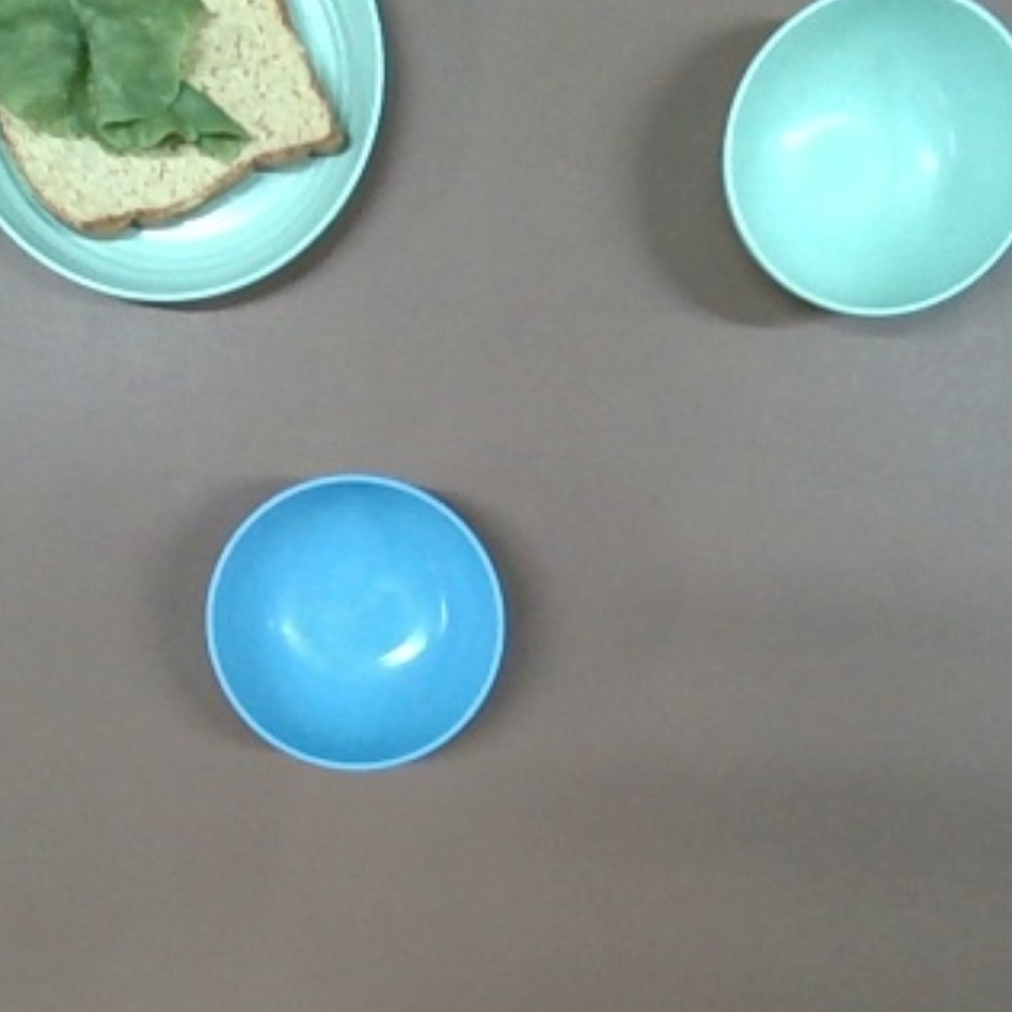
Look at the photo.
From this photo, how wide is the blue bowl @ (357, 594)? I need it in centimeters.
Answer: 13.8 cm.
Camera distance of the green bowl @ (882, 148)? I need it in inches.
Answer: 22.0 in.
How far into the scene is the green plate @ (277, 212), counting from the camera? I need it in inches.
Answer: 22.5 in.
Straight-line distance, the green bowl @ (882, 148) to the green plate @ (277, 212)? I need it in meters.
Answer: 0.277 m.
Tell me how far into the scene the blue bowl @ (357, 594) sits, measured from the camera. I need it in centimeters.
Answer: 60.6 cm.
